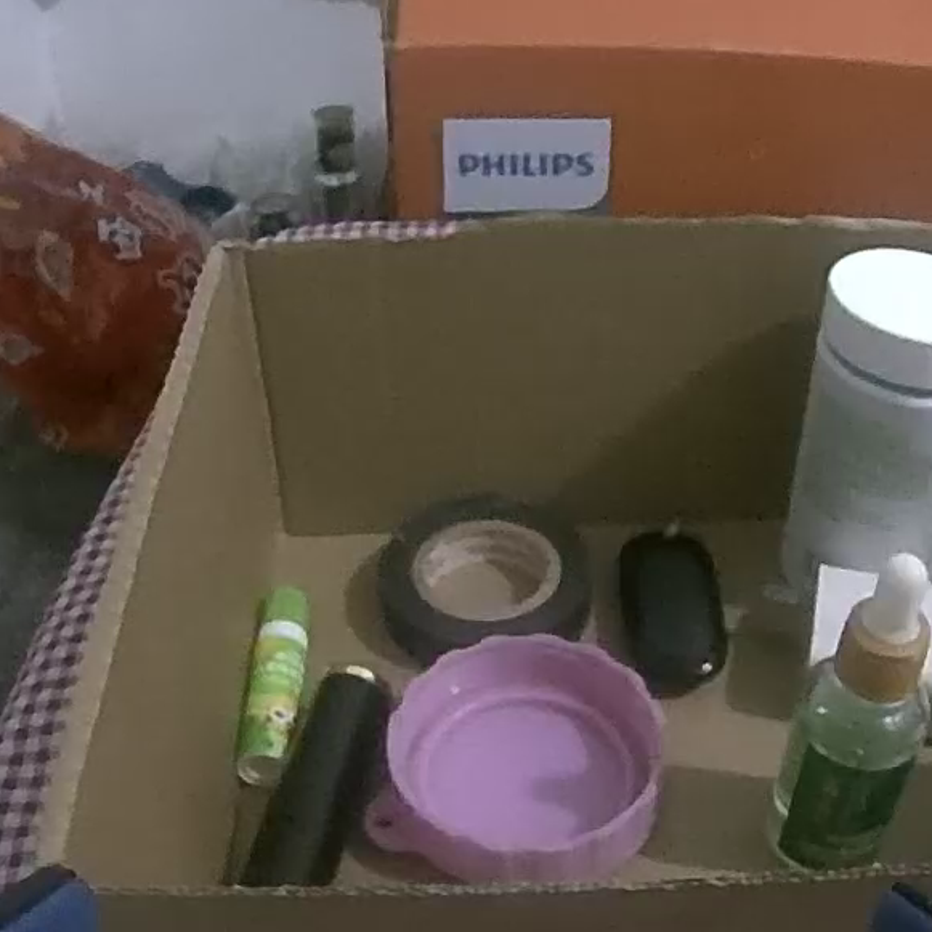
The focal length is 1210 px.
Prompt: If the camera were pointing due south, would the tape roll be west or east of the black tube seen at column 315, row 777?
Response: west

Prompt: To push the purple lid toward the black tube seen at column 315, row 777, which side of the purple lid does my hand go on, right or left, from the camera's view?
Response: right

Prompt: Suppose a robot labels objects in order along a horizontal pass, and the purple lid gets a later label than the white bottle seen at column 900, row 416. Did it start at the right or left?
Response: right

